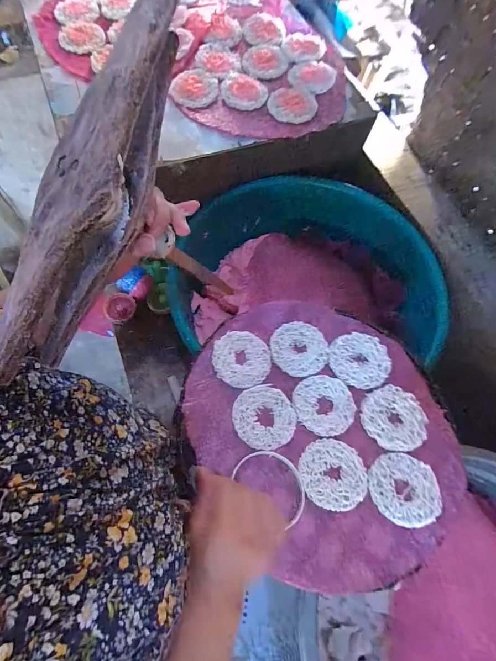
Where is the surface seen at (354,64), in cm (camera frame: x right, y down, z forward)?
(25.9, -68.3, 94.0)

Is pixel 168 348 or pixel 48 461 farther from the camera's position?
pixel 168 348

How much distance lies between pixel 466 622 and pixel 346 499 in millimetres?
265

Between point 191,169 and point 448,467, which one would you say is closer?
point 448,467

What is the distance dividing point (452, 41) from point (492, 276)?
0.436m

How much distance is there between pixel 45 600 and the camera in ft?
0.567

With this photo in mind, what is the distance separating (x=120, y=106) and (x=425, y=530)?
0.504 meters

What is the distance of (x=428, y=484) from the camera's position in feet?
1.349

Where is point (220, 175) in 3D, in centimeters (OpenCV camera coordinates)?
(-5.5, -25.8, 56.9)

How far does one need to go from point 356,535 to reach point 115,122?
455 millimetres

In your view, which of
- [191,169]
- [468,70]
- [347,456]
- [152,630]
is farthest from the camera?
[468,70]

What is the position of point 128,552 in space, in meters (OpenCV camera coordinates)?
(-0.094, 0.172, 0.230)

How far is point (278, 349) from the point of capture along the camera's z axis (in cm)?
47.2

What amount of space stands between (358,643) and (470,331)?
20.47 inches

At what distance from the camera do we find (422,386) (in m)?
0.480

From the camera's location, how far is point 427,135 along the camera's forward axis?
78.0cm

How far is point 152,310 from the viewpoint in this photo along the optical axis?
25.13 inches

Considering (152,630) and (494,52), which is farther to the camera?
(494,52)

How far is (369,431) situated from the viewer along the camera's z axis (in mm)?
439

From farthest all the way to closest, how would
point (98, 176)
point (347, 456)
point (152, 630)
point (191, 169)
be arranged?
point (191, 169) → point (347, 456) → point (152, 630) → point (98, 176)

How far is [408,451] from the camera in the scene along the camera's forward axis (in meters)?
0.430

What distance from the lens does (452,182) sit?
2.437ft

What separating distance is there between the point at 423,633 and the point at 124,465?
465 millimetres
